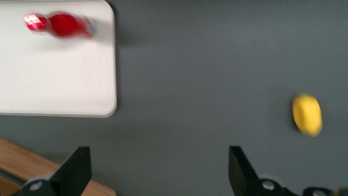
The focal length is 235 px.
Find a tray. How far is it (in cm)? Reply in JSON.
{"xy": [47, 81], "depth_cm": 55.1}
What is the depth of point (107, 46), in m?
0.53
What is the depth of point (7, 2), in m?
0.53
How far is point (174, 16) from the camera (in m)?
0.52
